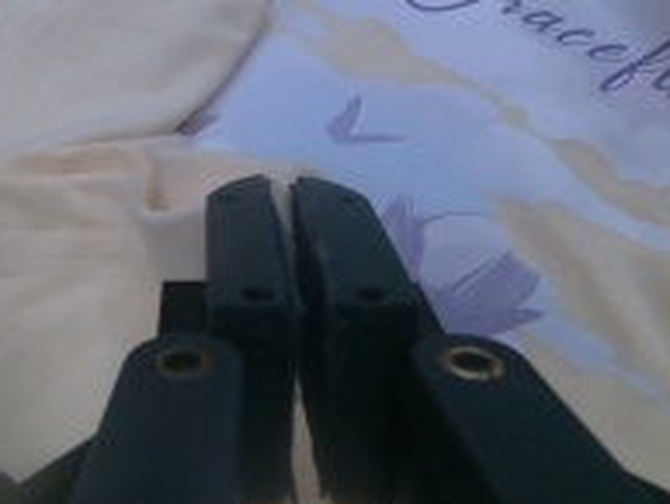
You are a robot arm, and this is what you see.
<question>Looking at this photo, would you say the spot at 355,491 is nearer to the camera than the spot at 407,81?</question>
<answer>Yes.</answer>
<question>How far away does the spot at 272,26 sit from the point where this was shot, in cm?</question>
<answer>Roughly 20.3 cm from the viewpoint.</answer>
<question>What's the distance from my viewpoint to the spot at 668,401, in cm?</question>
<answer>I'd say 15.1 cm.</answer>
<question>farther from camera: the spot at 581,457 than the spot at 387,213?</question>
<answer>No.</answer>
